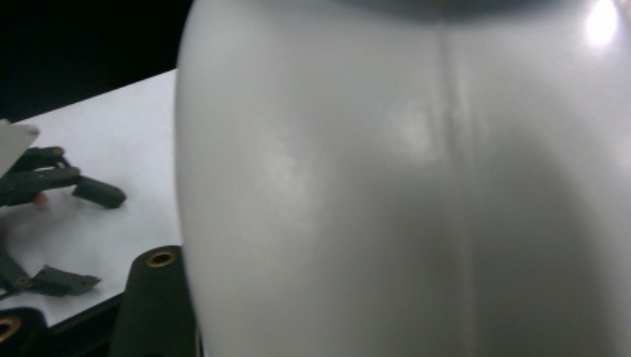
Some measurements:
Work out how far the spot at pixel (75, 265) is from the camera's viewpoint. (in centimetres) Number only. 28.0
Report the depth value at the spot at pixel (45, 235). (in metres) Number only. 0.297
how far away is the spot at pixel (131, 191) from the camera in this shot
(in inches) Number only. 13.1
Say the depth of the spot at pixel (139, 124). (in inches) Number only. 15.6
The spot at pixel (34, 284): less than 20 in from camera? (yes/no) yes
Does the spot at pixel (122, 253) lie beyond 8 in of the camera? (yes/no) yes
